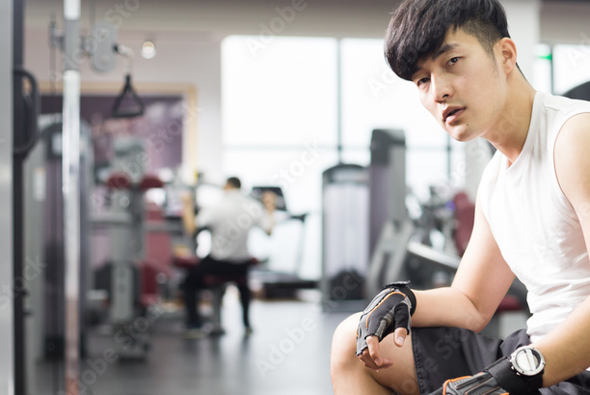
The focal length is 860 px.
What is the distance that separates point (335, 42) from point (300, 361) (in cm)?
610

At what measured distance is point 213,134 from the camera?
431 inches

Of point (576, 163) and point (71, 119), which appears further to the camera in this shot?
point (71, 119)

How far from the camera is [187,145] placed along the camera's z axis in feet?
35.9

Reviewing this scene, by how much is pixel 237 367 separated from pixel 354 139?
592 cm

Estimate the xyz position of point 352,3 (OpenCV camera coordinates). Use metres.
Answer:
(0.57, -1.93, 8.51)

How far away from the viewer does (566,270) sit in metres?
1.33

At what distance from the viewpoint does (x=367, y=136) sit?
35.2 ft

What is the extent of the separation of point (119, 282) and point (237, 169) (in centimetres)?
540

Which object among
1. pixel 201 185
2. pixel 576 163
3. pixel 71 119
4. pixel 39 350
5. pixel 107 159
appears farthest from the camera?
pixel 107 159

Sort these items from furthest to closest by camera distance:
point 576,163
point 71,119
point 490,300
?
point 71,119 > point 490,300 > point 576,163

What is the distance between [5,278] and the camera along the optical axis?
2758 millimetres

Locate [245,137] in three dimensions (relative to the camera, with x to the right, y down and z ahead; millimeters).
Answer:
(-634, -770, 11089)

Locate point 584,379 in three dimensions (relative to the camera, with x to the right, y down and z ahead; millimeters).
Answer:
(438, 275, 1268)

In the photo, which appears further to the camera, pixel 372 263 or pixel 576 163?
pixel 372 263

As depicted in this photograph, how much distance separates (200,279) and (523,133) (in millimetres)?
5835

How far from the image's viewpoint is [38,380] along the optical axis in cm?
470

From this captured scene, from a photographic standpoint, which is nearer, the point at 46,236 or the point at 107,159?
the point at 46,236

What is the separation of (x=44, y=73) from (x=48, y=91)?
0.23 metres

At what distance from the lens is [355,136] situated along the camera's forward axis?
10799 mm

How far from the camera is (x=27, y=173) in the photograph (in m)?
4.79

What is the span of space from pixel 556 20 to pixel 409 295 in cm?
792

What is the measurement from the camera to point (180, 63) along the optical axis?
35.9 ft
